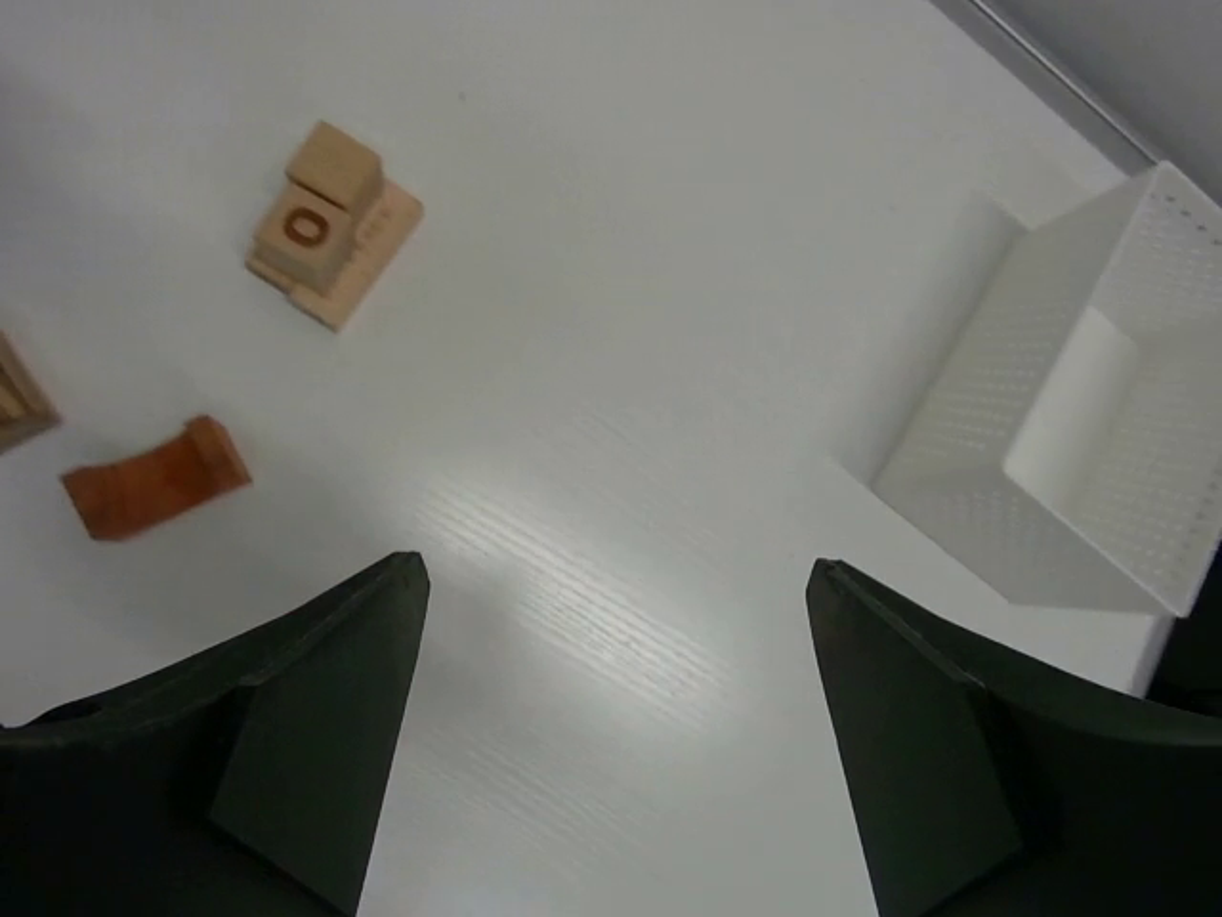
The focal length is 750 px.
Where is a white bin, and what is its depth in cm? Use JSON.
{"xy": [1058, 457], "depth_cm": 46.1}
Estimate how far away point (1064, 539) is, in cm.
34.8
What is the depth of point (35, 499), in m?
0.318
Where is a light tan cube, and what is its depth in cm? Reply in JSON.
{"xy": [333, 163], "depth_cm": 32.4}
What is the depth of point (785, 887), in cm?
38.4
